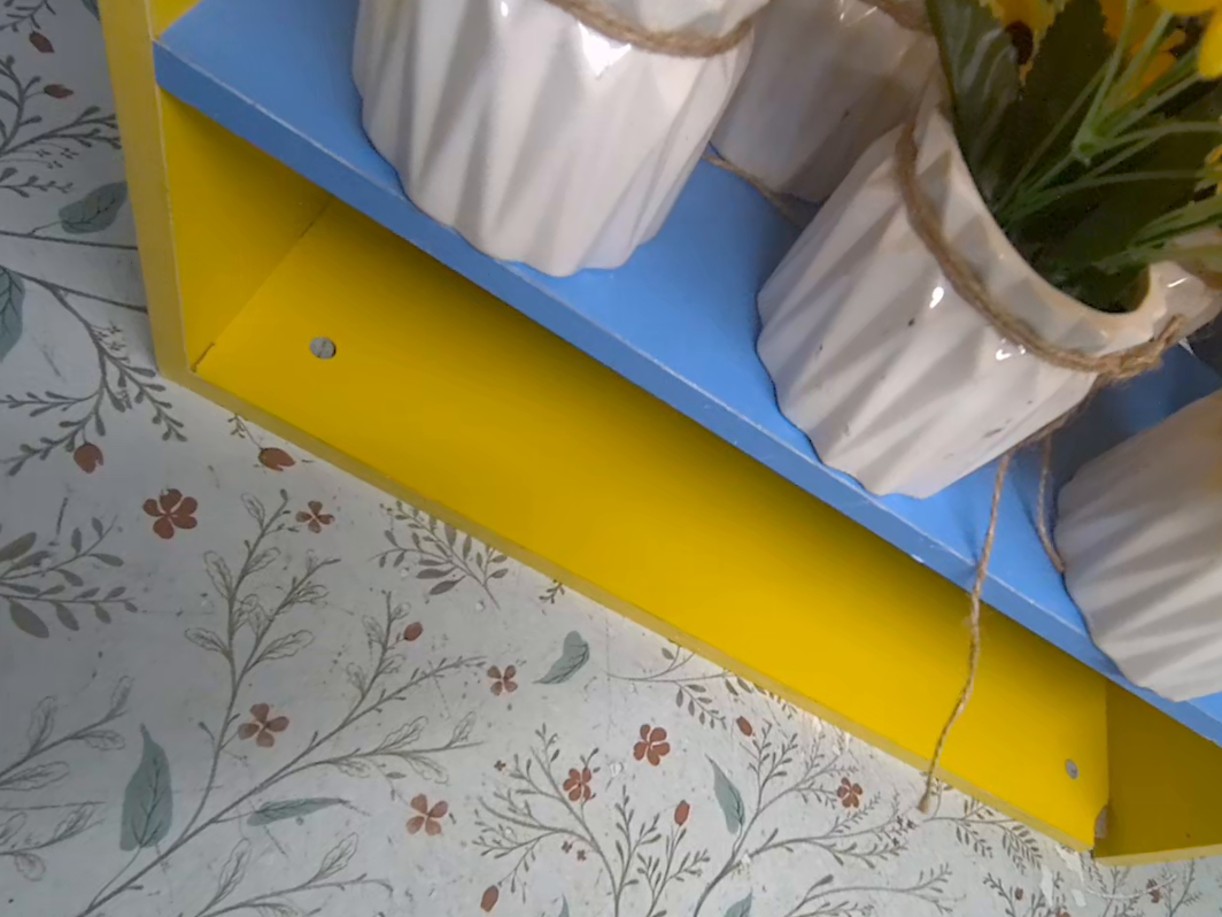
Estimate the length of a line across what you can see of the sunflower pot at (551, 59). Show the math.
True size: about 8.5 cm
Edges: (360, 13), (717, 120)
Apparent size = sqrt((717 - 360)^2 + (120 - 13)^2) = 373 px
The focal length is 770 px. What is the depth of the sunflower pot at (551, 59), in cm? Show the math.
Distance from the camera = focal length * true size / apparent size = 770 * 8.5 / 373 = 17.5 cm
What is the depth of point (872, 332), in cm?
20.5
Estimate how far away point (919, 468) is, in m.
0.232
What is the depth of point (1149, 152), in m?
0.182
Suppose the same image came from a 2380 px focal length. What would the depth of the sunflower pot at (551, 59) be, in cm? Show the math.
Distance from the camera = focal length * true size / apparent size = 2380 * 8.5 / 373 = 54.2 cm
